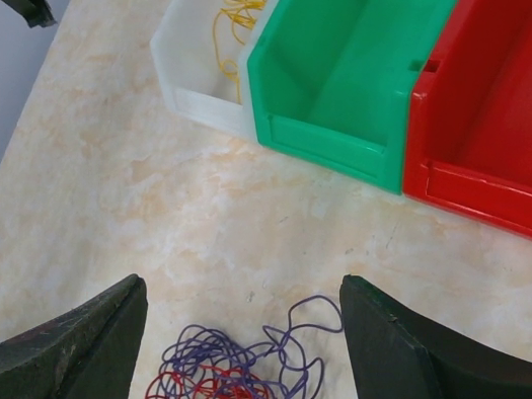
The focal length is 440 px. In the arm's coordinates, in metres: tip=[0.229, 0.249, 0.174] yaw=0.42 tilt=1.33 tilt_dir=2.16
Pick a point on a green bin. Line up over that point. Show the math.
Green bin: pixel (353, 26)
Where the gripper would land: (390, 339)
Offset right in the image ≈ 0.007 m (as if seen from straight overhead; perspective puts the point's pixel left of the landing spot)
Offset up in the image ≈ 0.241 m
Image right, in the arm's axes = (cos(yaw), sin(yaw)) = (cos(0.42), sin(0.42)) = (0.913, 0.408)
Image up, in the arm's axes = (-sin(yaw), cos(yaw)) = (-0.408, 0.913)
Move = offset right × image right + offset up × image up = 0.007 × (0.913, 0.408) + 0.241 × (-0.408, 0.913) = (-0.092, 0.223) m
Goal = tip + move = (0.229, 0.249) + (-0.092, 0.223) = (0.137, 0.472) m
Length of the move = √((-0.092)² + 0.223²) = 0.241 m
Lined up to begin with (within 0.02 m)? 0.241 ≥ 0.02, so no
